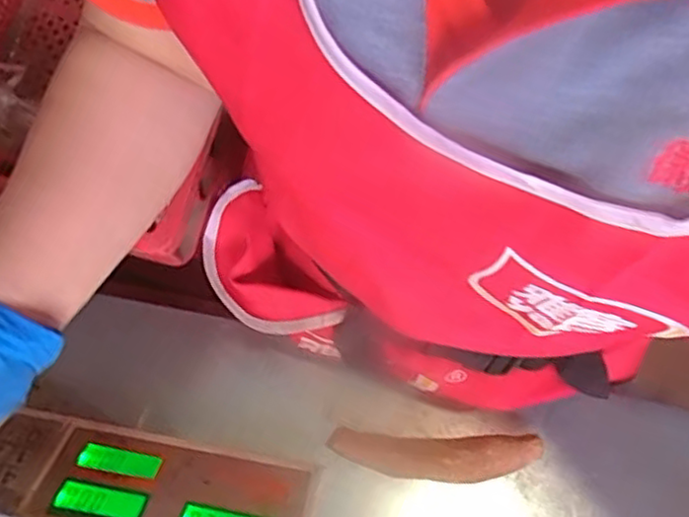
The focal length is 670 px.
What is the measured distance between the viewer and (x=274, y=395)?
540mm

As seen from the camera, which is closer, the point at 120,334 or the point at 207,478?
the point at 207,478

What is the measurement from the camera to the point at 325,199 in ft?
0.989

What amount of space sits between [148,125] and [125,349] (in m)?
0.238

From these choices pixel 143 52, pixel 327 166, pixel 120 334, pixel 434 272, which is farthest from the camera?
pixel 120 334

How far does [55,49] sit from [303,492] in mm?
694

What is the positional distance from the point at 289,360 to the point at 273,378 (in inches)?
0.77

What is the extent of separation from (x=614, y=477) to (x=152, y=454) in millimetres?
351

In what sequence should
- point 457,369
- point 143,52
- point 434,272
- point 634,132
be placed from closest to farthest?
point 634,132, point 434,272, point 143,52, point 457,369

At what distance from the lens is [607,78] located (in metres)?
0.195

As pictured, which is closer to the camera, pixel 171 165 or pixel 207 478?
pixel 171 165

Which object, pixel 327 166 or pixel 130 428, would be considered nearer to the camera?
pixel 327 166

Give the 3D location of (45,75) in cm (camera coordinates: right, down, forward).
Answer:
(-38.4, -23.6, 86.1)

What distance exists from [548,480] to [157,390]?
0.314m

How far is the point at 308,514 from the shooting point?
17.97 inches

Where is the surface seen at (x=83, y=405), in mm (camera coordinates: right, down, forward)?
(-198, 111, 508)

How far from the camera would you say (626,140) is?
20.3 centimetres

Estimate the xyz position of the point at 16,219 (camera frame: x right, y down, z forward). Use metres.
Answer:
(-0.160, -0.019, 0.326)

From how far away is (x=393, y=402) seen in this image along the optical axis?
53.7 centimetres

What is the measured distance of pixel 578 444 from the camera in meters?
0.526

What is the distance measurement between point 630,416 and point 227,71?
1.464 feet

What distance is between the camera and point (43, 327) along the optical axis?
0.320m

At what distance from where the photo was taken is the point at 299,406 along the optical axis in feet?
1.755
